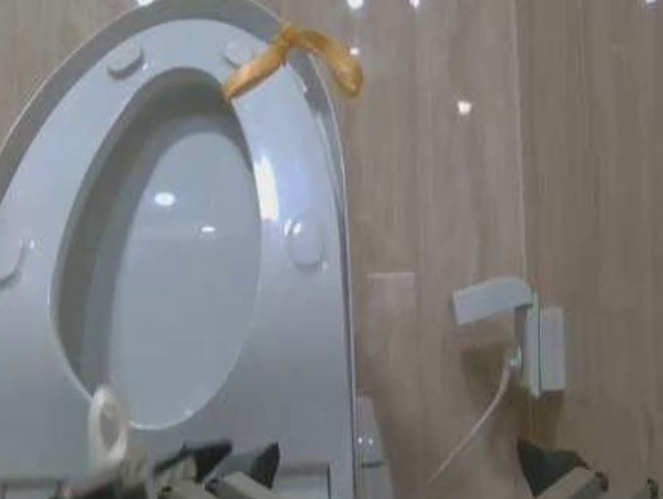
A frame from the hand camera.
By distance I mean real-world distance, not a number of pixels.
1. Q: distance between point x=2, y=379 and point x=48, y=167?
roughly 17.6 cm
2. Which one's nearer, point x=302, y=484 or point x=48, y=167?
point x=302, y=484
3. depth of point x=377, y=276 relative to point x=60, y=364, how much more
roughly 32.5 cm
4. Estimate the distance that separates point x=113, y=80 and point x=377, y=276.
roughly 41.7 cm
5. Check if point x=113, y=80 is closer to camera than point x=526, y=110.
yep
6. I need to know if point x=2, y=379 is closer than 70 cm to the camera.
yep
